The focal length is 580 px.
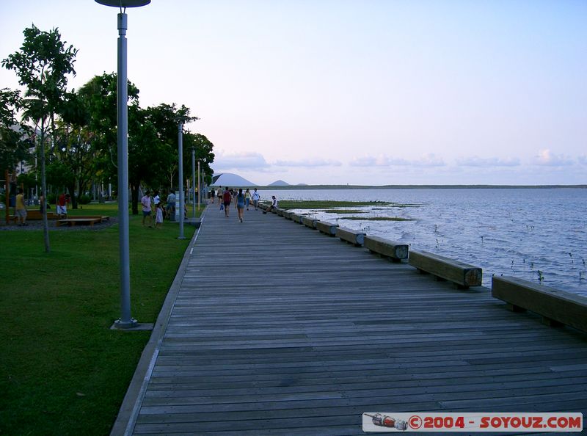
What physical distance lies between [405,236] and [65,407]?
26.9 metres

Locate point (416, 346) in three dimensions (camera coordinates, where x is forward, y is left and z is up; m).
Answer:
(6.15, -1.30, -1.36)

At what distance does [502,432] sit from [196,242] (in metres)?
14.3

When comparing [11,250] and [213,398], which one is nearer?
[213,398]

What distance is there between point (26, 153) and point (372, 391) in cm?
1418

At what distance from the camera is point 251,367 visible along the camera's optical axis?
5.48 metres

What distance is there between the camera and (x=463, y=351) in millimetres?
5938

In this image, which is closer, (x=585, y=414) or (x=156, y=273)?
(x=585, y=414)

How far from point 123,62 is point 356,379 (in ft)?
15.4

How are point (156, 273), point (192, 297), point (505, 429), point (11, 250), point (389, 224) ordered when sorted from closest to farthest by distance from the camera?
1. point (505, 429)
2. point (192, 297)
3. point (156, 273)
4. point (11, 250)
5. point (389, 224)

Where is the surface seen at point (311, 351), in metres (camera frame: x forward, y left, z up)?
(6.02, -0.19, -1.38)

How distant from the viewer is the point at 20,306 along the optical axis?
26.5ft

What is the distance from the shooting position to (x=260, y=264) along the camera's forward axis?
12.7 m

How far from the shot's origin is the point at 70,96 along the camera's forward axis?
14289 millimetres

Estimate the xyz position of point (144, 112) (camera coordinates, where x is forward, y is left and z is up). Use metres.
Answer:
(36.06, 9.22, 6.53)

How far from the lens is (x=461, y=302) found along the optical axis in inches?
331

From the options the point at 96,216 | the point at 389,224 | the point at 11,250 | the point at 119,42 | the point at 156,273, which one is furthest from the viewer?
the point at 389,224

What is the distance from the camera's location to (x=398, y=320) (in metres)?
7.38

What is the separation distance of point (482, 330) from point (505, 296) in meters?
1.28

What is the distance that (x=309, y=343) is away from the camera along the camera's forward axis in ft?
20.7

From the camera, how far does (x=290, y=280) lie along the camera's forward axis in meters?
10.5

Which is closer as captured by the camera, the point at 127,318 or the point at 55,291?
the point at 127,318

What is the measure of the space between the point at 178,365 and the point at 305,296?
3.69 meters
